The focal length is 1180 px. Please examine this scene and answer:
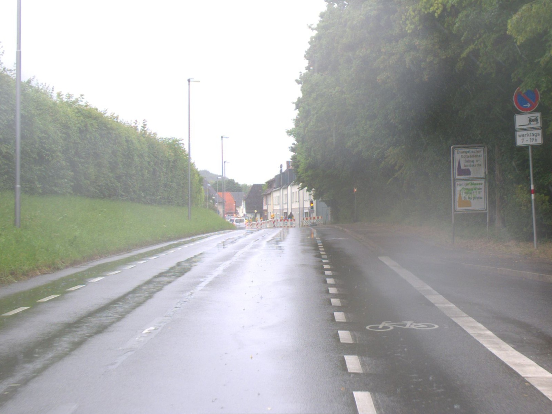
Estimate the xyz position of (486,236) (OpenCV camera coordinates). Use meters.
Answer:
(5.47, 0.75, 30.62)

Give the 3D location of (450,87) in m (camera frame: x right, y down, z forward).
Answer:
(4.42, -3.01, 30.00)

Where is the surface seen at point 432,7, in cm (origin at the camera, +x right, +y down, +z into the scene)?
(324, -412, 2450)

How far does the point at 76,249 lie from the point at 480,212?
9925 mm

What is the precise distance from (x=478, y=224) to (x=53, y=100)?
13.5 meters

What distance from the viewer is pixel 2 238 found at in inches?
860

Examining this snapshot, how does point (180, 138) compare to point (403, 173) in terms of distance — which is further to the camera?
point (180, 138)

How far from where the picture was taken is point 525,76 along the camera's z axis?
2330cm

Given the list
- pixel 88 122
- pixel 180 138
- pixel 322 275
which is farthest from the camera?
pixel 180 138

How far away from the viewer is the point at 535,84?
24.8m

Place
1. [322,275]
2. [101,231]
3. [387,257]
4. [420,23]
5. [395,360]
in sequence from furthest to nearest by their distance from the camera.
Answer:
[101,231]
[387,257]
[420,23]
[322,275]
[395,360]

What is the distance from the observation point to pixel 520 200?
27.3m

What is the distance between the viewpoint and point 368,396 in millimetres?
8754

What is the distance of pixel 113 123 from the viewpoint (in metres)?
47.1

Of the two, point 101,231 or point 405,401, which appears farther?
point 101,231

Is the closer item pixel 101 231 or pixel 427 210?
pixel 101 231

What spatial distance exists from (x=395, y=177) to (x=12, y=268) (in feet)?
114

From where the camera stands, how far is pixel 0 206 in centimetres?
2586

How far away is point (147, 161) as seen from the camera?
193ft

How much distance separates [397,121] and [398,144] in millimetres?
2894

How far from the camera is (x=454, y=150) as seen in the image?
105ft

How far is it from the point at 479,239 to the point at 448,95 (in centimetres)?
373

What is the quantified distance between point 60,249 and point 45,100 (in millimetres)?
12588
